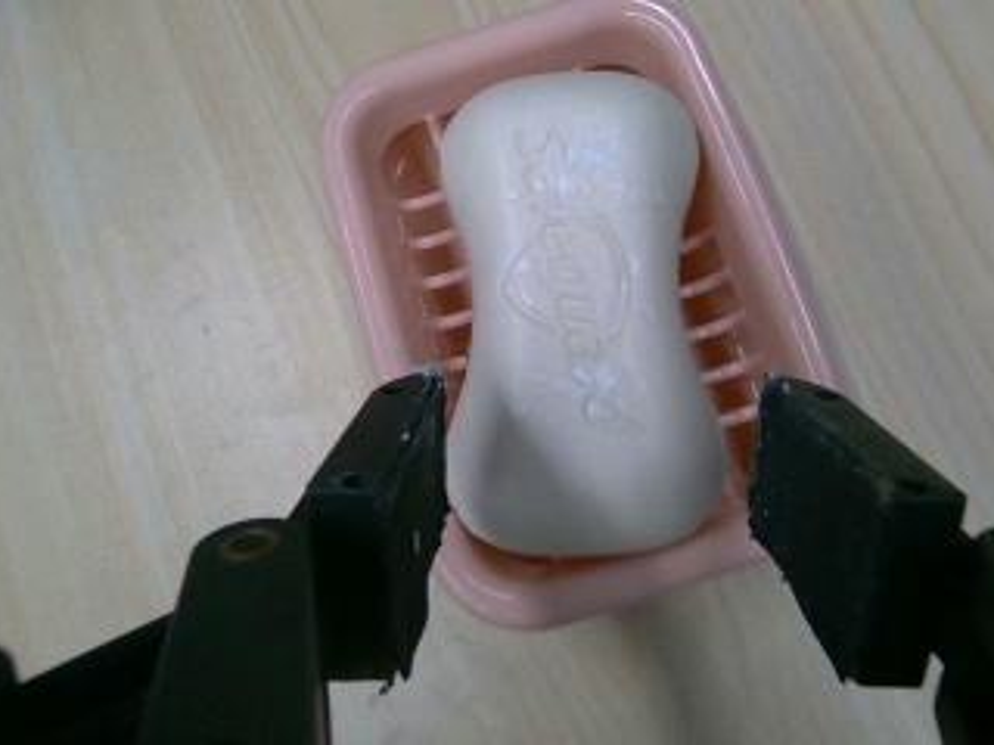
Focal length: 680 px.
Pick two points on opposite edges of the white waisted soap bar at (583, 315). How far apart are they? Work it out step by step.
Real span ≈ 8.8 cm
Edge pixels: (579, 72), (588, 553)
Span in pixels = √((588 - 579)² + (553 - 72)²) = 481 px
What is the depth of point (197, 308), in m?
0.173
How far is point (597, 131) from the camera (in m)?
0.120
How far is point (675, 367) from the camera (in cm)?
11.6
